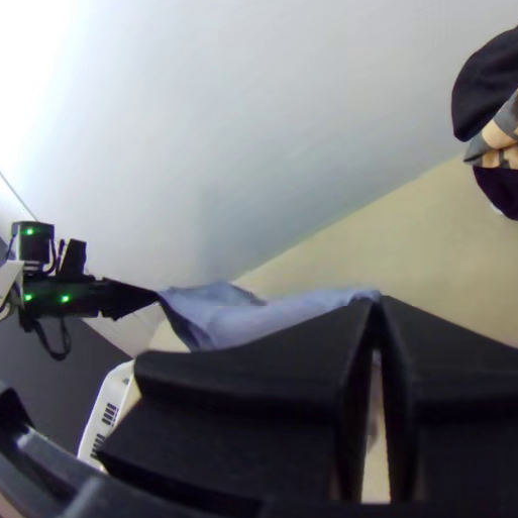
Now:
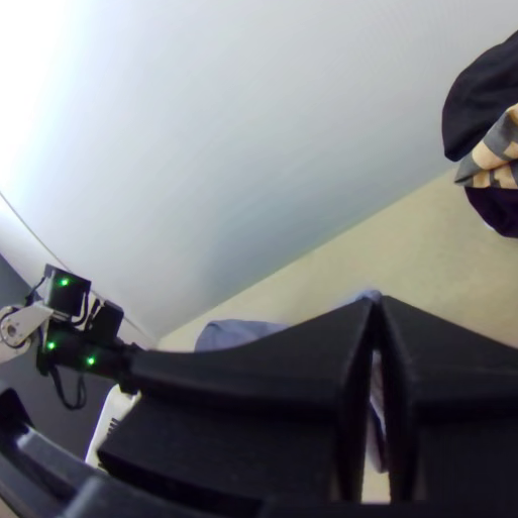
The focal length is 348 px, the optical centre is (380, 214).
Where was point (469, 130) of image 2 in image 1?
[479, 110]
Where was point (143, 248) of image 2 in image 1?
[145, 232]
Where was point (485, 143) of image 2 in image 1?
[495, 122]
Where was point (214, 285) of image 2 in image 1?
[216, 269]
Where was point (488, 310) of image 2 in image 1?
[494, 293]
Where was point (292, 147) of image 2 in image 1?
[298, 131]
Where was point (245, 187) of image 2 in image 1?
[250, 170]
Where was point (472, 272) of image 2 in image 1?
[478, 255]
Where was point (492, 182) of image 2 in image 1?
[501, 162]
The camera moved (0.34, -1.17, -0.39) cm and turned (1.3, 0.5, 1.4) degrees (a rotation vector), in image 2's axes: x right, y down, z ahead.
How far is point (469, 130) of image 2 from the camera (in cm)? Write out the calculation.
In image 1: (479, 110)
Lens distortion: too large to triangulate
Depth ≈ 27.4 cm
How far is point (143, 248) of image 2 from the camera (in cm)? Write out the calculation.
In image 1: (145, 232)
Lens distortion: too large to triangulate
Depth ≈ 76.2 cm
